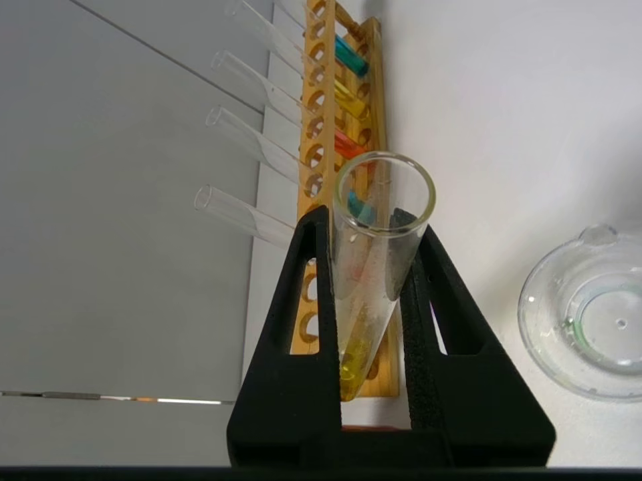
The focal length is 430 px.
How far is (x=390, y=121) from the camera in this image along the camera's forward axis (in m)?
0.432

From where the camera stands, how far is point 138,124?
1.533 feet

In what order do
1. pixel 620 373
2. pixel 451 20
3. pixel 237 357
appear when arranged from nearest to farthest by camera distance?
pixel 620 373 < pixel 451 20 < pixel 237 357

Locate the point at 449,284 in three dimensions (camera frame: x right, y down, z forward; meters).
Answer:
(0.029, 0.010, 0.098)

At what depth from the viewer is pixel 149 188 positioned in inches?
18.15

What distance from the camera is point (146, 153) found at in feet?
1.535

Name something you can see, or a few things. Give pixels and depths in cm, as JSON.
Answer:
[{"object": "tube", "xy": [369, 281], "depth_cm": 11.4}]

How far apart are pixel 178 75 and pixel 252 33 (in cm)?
16.8

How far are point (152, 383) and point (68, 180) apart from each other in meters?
0.209

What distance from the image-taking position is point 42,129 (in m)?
0.397

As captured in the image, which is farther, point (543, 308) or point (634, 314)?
point (543, 308)

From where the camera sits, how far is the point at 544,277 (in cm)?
28.6

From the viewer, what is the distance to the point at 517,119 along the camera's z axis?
1.089 feet

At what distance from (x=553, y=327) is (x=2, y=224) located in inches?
16.88

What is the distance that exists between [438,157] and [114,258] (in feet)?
1.045

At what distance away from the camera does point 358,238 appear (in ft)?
0.331

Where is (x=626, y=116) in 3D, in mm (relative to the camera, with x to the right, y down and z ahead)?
(199, -81, 277)

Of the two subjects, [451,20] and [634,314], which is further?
[451,20]
